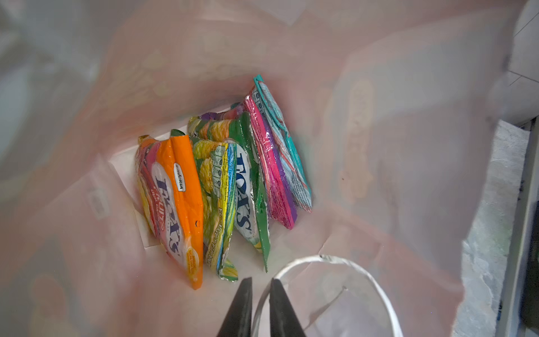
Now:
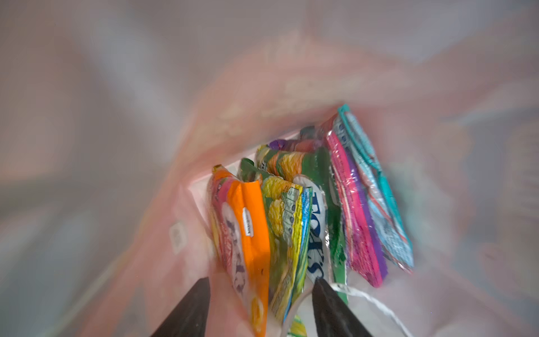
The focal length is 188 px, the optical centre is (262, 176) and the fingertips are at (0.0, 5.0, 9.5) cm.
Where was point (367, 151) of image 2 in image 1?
[277, 115]
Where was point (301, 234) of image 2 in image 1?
[228, 184]
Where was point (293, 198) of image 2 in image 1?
[220, 154]
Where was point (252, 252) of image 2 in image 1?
[185, 206]
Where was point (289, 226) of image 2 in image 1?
[217, 179]
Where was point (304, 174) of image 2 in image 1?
[231, 137]
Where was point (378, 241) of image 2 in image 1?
[289, 190]
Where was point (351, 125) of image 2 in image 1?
[263, 92]
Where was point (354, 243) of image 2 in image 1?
[272, 194]
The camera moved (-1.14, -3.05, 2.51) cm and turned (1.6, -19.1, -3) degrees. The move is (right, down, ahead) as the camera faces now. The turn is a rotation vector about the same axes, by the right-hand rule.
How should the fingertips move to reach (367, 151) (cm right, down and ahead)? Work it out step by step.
Same point in image 1: (277, 115)
Lens distortion: small, but non-square pixels can throw off triangulation
Depth by eye: about 16.7 cm
Right of the camera = (x - centre x) * depth / focal length = (367 - 262) * 16.7 / 188 = 9.3 cm
Down from the camera = (y - centre y) * depth / focal length = (151 - 176) * 16.7 / 188 = -2.2 cm
From the fingertips = (right, down, depth) - fingertips = (9.3, -2.2, 16.7) - (0.0, 5.0, 9.5) = (9.3, -7.2, 7.2) cm
Between the fingers? no
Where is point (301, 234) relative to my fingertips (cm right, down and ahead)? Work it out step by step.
Same point in image 1: (228, 184)
Lens distortion: small
Without the rotation = (228, 184) rotated by (-1.6, 19.1, 3) degrees = (291, 189)
Parallax in y = 189 - 234 = -45 px
Pixels from centre = 189 - 176 = 13 px
Depth = (focal length * move down - pixels from centre * move ahead) / parallax = (188 * (-3.05) - 13 * 2.51) / (-45) = (-573.4 - 32.63) / (-45) = -606.03 / (-45) = 13.5 cm
Right of the camera: about 2.9 cm
Down from the camera: about 3.9 cm
From the fingertips = (right, down, depth) - fingertips = (2.9, 3.9, 13.5) - (0.0, 5.0, 9.5) = (2.9, -1.1, 4.0) cm
Between the fingers? no
